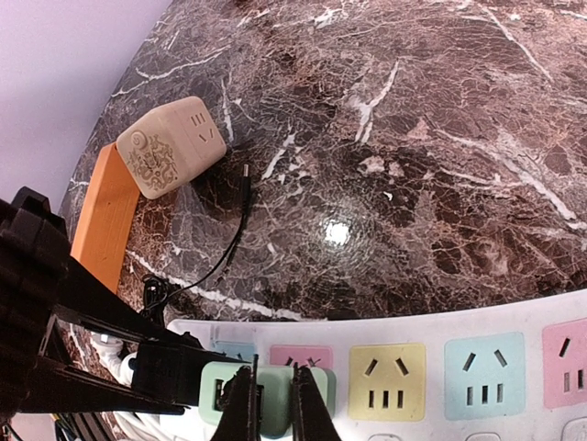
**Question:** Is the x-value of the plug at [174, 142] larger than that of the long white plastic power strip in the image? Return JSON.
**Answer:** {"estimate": "no"}

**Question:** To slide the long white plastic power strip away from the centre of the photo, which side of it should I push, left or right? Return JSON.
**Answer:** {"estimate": "left"}

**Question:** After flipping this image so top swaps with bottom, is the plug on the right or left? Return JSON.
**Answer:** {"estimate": "left"}

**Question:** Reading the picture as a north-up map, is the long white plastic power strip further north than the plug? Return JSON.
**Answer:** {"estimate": "no"}

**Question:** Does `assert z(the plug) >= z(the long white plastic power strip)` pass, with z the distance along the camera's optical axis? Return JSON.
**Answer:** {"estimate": "yes"}

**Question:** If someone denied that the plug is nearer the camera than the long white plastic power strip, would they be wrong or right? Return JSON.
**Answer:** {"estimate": "right"}

